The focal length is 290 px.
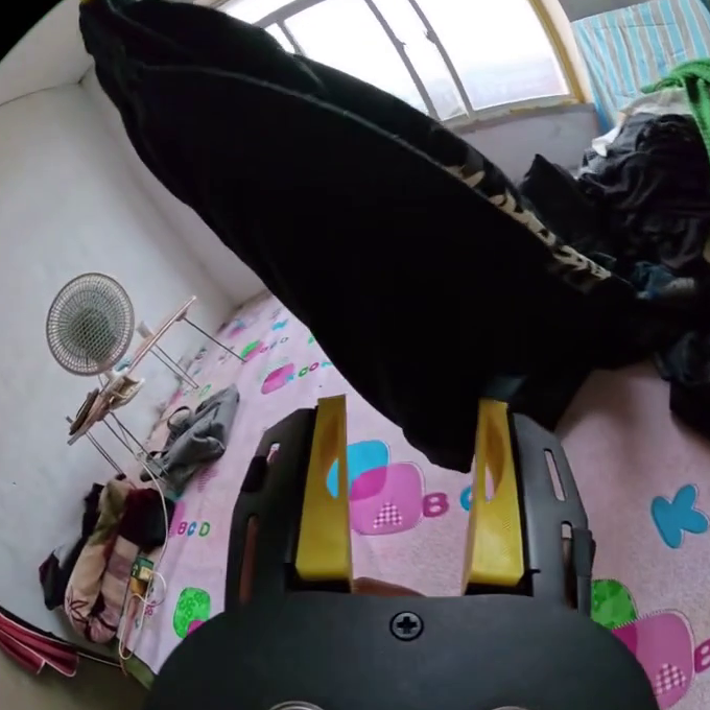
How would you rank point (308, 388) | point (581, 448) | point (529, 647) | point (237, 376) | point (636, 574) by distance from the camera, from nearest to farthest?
point (529, 647) → point (636, 574) → point (581, 448) → point (308, 388) → point (237, 376)

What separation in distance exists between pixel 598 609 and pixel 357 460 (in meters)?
0.51

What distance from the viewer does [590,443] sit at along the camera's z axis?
0.35m

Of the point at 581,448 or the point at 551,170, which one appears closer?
the point at 581,448

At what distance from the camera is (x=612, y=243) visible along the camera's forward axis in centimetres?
47.4

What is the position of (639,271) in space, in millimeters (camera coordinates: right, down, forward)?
(556, -199, 403)

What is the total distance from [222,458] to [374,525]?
0.62m

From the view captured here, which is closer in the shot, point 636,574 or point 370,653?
point 370,653

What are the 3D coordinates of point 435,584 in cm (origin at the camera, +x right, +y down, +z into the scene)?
(10.9, 32.7, 32.5)

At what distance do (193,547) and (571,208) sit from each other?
129.8 centimetres

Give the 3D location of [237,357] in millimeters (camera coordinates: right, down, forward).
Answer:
(-622, -1, 1507)

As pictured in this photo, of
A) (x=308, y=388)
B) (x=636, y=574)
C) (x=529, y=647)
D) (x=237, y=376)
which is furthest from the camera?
(x=237, y=376)

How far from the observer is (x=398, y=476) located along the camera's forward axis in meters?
0.51

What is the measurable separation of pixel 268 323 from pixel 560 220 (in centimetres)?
146.4

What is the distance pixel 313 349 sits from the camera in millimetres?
1094

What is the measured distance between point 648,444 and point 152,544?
1308mm

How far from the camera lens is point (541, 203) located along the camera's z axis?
588mm

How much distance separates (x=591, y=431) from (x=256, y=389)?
41.57 inches

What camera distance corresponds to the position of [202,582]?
1.715 ft

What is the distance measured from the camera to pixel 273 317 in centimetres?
169.5

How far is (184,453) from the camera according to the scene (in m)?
0.88

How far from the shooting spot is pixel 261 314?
1.91 m
